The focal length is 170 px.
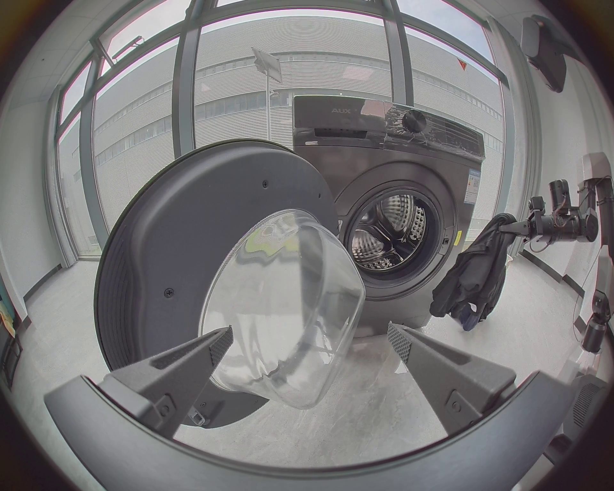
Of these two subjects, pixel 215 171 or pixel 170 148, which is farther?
pixel 170 148

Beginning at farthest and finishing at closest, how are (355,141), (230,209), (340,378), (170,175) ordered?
(340,378) → (355,141) → (230,209) → (170,175)

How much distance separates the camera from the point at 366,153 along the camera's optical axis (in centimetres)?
35.1

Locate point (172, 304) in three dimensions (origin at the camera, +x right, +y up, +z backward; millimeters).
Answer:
(-101, -44, -99)

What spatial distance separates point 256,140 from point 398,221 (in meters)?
0.78

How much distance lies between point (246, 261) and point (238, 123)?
1.25 meters

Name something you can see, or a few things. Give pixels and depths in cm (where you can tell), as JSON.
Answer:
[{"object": "door", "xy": [191, 223], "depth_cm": 10.4}, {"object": "dark grey garment", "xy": [476, 274]}]

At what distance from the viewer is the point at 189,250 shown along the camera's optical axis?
10.7cm

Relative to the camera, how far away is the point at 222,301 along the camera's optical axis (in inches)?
5.72

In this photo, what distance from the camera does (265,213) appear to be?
0.566 ft

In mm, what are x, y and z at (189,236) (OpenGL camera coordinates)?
(-85, 7, -105)

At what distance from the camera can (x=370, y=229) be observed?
75.8 cm

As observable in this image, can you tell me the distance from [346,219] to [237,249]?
0.34 meters

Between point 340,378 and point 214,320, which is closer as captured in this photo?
point 214,320

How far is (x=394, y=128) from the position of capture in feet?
1.03

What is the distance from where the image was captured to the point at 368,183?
393 mm

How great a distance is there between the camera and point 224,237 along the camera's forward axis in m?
0.13

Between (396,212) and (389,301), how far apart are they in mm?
418
